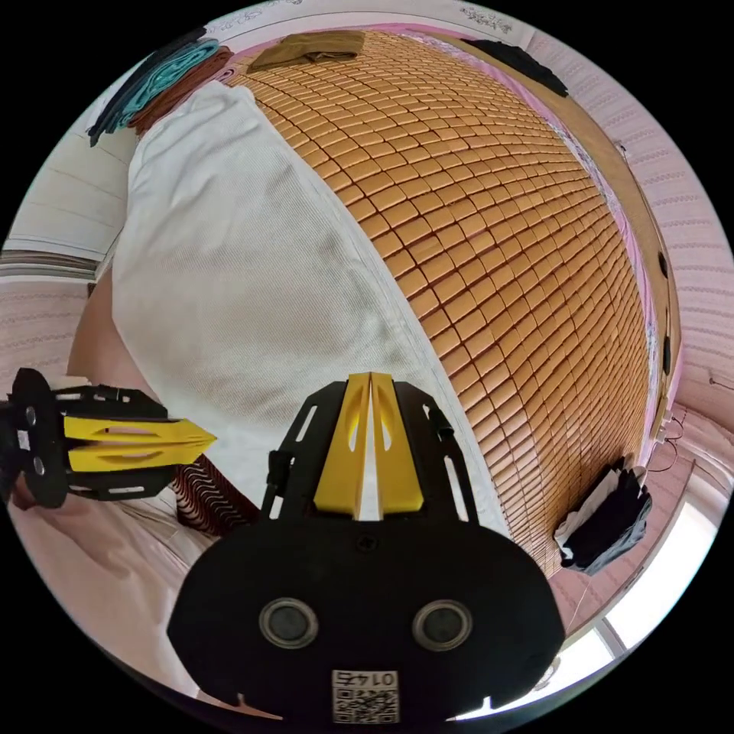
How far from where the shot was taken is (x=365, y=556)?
0.135ft
